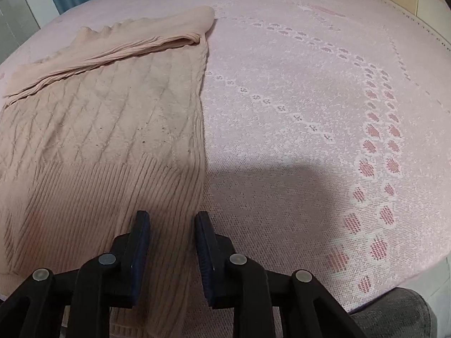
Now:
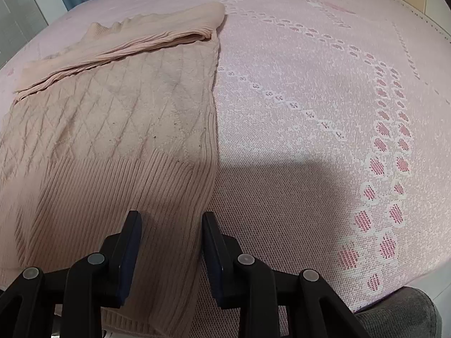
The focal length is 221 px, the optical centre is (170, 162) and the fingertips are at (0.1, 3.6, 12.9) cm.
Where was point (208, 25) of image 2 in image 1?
[197, 29]
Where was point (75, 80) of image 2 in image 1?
[64, 85]
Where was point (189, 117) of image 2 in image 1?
[177, 122]
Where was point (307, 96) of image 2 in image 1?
[295, 99]
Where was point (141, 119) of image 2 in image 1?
[128, 123]
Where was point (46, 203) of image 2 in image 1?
[34, 207]
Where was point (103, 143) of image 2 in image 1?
[90, 148]
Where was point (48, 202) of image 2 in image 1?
[36, 206]
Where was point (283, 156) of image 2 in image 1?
[269, 159]
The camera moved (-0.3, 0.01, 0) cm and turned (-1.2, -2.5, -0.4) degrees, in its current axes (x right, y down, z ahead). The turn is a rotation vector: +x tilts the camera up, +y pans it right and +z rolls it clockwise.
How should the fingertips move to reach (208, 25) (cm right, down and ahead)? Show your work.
Same point in image 1: (197, 29)
Lens distortion: too large to triangulate
Estimated depth ≈ 26.2 cm
Right of the camera ≈ 5.4 cm
Down from the camera ≈ -19.2 cm
Offset = (right, down, depth) - fingertips = (5.4, -19.2, 26.2) - (0.1, 3.6, 12.9) = (5.3, -22.8, 13.3) cm
Between the fingers? no
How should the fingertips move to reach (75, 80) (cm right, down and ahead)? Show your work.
Same point in image 1: (64, 85)
Lens distortion: too large to triangulate
Estimated depth ≈ 28.5 cm
Right of the camera ≈ -13.9 cm
Down from the camera ≈ -11.9 cm
Offset = (right, down, depth) - fingertips = (-13.9, -11.9, 28.5) - (0.1, 3.6, 12.9) = (-14.0, -15.5, 15.6) cm
Between the fingers? no
